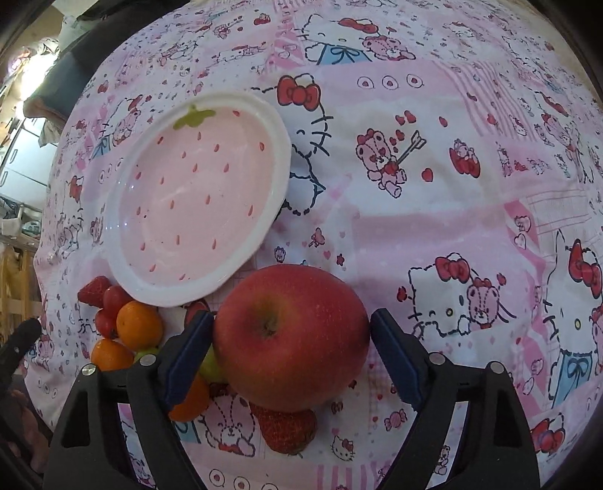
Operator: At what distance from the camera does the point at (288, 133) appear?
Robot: roughly 15.0 cm
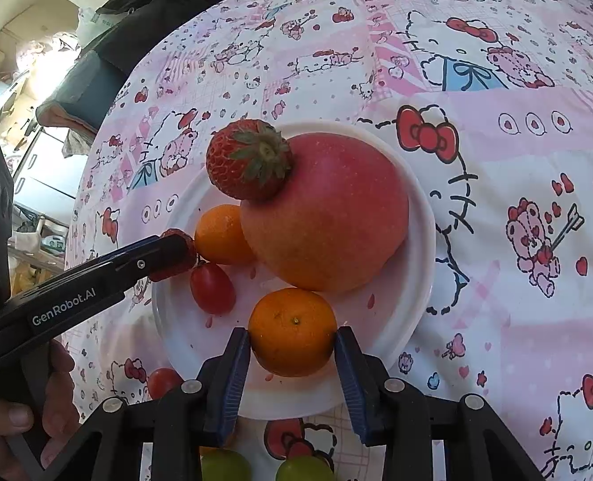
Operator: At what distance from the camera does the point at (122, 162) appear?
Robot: roughly 30.1 cm
